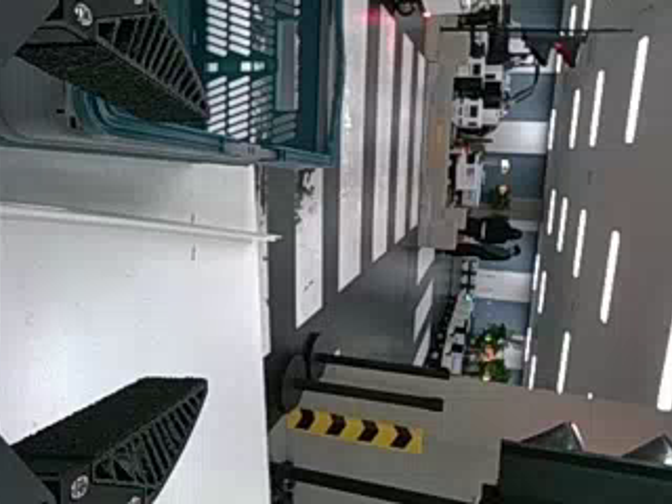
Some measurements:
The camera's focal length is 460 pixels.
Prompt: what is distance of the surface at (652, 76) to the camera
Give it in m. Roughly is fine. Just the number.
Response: 4.80

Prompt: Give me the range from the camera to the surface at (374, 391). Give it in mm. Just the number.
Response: 2496

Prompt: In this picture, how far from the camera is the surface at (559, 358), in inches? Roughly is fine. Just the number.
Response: 332

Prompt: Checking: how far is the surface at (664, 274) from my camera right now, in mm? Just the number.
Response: 3977

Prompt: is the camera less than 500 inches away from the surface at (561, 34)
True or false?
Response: True

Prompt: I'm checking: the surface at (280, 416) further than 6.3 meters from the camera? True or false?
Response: False

